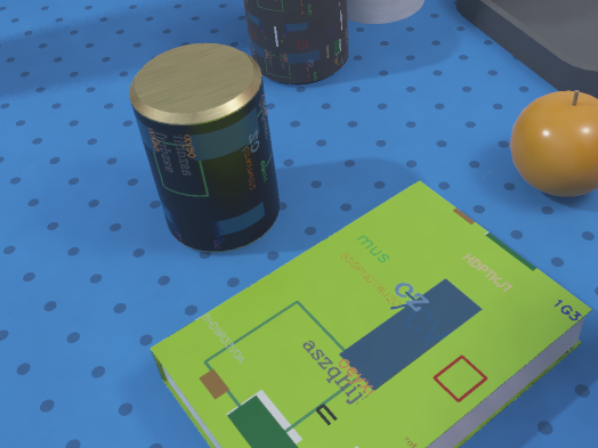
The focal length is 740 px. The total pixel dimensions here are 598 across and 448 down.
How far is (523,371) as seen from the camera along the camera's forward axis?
36.7cm

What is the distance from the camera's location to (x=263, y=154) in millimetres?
428

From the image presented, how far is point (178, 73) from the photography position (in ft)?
1.35

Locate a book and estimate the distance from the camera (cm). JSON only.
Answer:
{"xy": [368, 358], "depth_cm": 36.8}

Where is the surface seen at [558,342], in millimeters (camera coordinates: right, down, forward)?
(132, 60, 377)

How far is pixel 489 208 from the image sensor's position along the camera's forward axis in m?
0.47

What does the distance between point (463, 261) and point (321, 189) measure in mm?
126

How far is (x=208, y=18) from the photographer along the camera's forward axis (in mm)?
658

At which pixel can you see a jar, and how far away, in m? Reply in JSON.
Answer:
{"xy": [296, 2], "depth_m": 0.519}

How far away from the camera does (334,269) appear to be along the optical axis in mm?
409

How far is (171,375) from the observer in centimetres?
37.2

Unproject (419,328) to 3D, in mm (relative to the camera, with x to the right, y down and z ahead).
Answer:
(61, 53, 378)

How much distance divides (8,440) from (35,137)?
249 millimetres

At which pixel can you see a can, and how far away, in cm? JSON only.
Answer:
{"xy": [208, 145], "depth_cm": 39.7}

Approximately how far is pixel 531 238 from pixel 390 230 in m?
0.09

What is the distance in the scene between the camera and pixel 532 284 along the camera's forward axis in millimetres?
390
